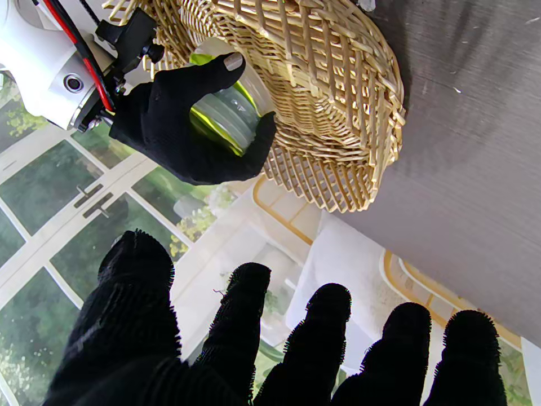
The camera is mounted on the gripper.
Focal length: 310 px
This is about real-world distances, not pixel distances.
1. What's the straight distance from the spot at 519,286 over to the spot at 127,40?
17.7in.
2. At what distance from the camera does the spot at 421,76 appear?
8.1in.
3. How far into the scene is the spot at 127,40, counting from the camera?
10.3in.
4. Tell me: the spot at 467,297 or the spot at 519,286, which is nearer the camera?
The spot at 519,286.
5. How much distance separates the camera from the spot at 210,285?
22.4in.
